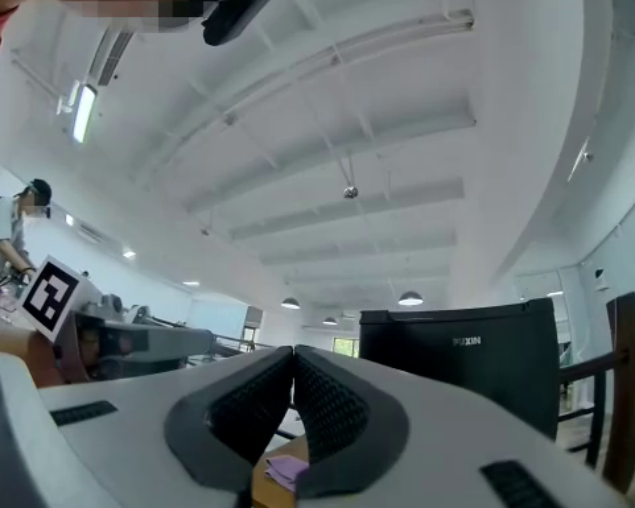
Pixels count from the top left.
Q: ok so the spot at pixel (x=285, y=145) and the spot at pixel (x=366, y=83), which one is further away from the camera in this shot
A: the spot at pixel (x=285, y=145)
Q: Seen from the camera, which is farther off, the spot at pixel (x=283, y=98) or the spot at pixel (x=243, y=276)?
A: the spot at pixel (x=243, y=276)
Q: Does the spot at pixel (x=354, y=124) appear closer to the camera than the spot at pixel (x=358, y=228) in this picture? Reply YES or NO.
A: YES
